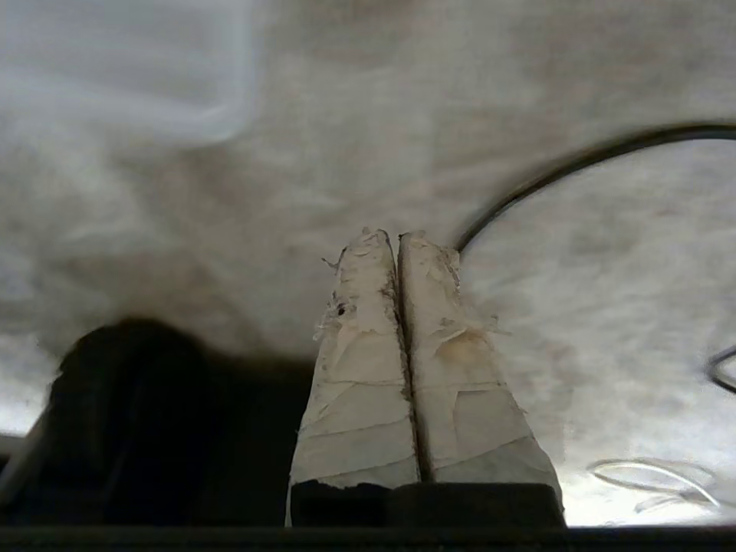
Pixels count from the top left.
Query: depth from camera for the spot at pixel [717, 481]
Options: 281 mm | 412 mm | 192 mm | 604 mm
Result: 604 mm
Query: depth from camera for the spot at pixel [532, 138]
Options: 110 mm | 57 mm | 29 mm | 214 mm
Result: 214 mm
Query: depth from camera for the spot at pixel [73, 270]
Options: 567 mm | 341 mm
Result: 341 mm
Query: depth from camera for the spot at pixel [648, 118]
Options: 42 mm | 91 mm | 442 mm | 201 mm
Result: 201 mm
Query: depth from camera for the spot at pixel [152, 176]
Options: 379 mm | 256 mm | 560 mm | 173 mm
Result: 256 mm
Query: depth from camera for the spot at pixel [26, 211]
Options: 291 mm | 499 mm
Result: 291 mm
